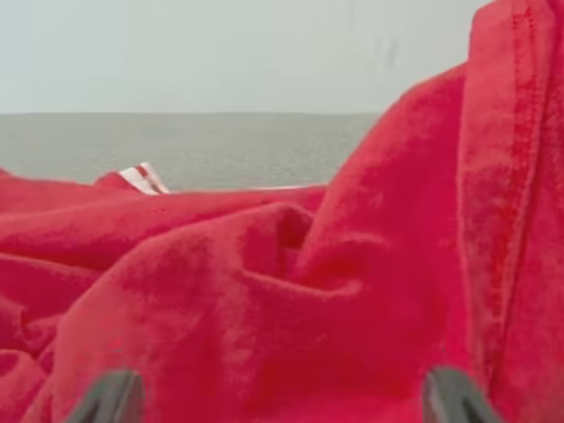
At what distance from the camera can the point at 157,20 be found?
70.9cm

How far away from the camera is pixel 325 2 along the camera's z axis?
635 mm

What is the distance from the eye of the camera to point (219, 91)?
2.310 feet

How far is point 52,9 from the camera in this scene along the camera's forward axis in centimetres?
75.6

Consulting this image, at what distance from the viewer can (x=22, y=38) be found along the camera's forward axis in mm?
783

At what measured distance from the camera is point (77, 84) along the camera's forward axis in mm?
775
